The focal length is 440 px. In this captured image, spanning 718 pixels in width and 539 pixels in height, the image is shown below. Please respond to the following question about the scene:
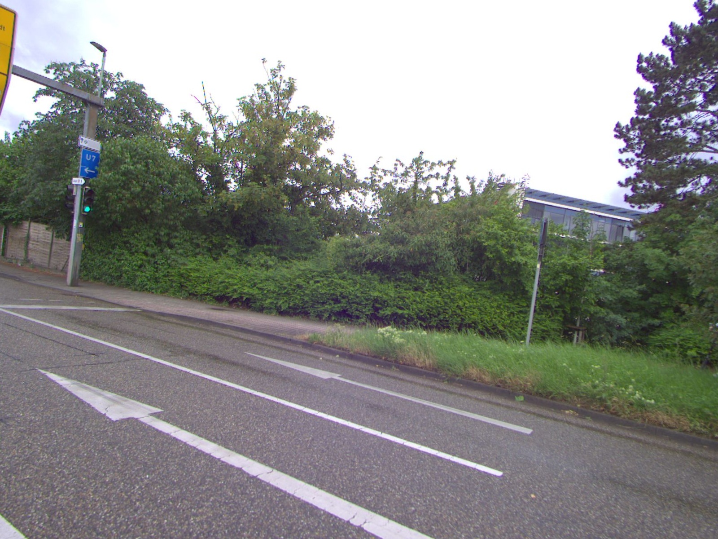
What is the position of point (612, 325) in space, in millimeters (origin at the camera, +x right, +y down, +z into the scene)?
(8756, 1871, 15365)

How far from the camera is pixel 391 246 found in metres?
15.4

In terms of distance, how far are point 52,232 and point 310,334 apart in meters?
15.4

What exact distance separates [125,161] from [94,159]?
1.77 m

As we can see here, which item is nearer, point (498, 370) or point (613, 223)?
point (498, 370)

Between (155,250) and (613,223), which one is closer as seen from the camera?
(155,250)

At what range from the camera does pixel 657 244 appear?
49.9 feet

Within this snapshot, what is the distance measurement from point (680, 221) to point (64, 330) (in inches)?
698

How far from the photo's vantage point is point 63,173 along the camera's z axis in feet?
62.9

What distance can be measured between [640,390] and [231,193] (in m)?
14.5

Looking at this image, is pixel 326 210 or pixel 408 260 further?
pixel 326 210

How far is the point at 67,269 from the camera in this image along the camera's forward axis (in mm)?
18284

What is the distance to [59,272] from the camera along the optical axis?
1831 centimetres

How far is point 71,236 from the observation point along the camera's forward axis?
1815 cm

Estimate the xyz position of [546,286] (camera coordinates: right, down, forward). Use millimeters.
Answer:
(6091, 553, 14444)

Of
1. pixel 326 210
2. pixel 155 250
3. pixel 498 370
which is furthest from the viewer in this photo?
pixel 326 210

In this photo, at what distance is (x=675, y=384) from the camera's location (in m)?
6.88

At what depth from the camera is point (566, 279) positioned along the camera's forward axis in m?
13.7

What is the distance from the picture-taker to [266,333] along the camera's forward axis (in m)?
9.94

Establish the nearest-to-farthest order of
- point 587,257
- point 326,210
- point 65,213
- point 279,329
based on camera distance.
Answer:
1. point 279,329
2. point 587,257
3. point 65,213
4. point 326,210

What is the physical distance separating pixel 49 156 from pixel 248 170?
9.38 metres

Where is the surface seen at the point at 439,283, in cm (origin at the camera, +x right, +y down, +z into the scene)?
(259, 43, 1419)

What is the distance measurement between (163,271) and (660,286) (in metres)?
17.4
